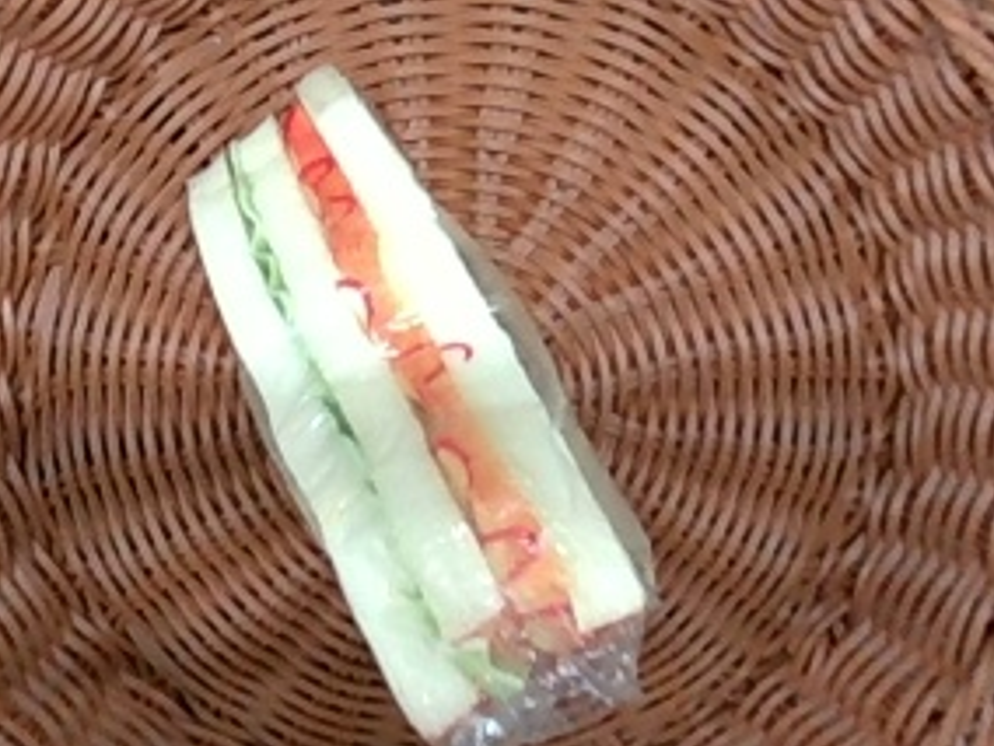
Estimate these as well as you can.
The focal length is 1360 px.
Operator: Getting the basket seen at (701, 64) to the triangular white-bread sandwich means moving it which way on screen, right or left?
Robot: Left.
Operator: Which vertical direction in the frame gets the basket seen at (701, 64) over to the triangular white-bread sandwich?
Robot: Down.
Operator: Is the triangular white-bread sandwich thinner than 2.2 centimeters in width? True or false?
Robot: False.
